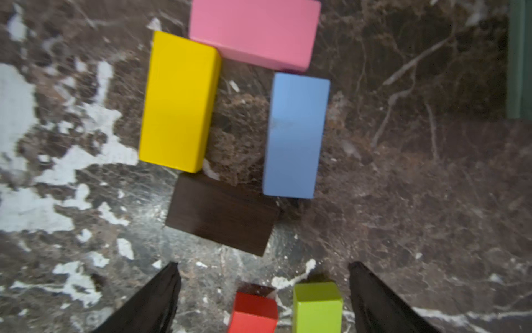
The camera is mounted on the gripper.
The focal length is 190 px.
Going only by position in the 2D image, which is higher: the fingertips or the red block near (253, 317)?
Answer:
the fingertips
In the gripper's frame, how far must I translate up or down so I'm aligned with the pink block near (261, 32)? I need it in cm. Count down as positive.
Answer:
-10.2
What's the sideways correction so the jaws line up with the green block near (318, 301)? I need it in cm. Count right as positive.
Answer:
3.4
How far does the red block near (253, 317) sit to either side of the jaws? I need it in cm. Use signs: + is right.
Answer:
-0.7
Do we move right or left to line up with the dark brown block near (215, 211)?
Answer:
left
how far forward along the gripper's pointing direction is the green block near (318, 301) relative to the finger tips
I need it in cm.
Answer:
0.9
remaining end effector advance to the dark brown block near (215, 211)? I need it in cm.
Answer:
2.1
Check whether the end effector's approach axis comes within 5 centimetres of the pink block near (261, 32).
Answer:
no
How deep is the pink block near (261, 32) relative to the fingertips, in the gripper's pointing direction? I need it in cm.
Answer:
4.6
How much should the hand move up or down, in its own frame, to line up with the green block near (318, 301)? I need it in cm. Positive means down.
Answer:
3.7
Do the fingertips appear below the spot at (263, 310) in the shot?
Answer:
no
